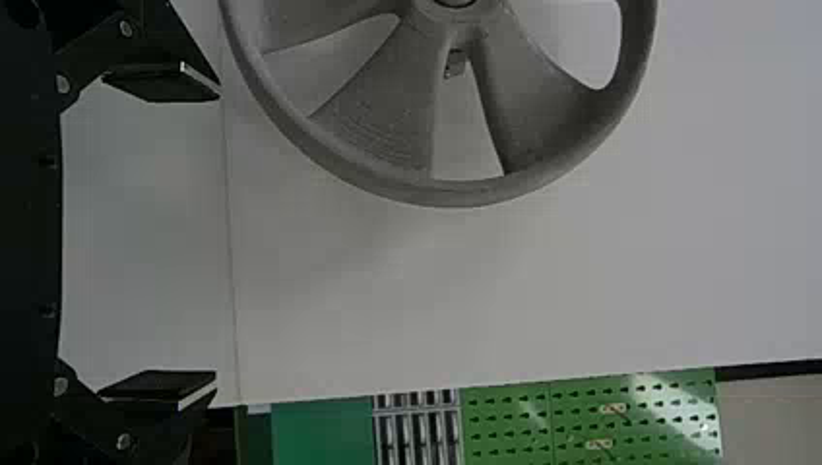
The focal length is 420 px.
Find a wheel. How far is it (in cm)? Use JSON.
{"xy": [551, 117], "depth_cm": 28.9}
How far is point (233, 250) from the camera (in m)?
0.362
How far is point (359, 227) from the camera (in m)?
0.363
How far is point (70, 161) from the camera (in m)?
0.365
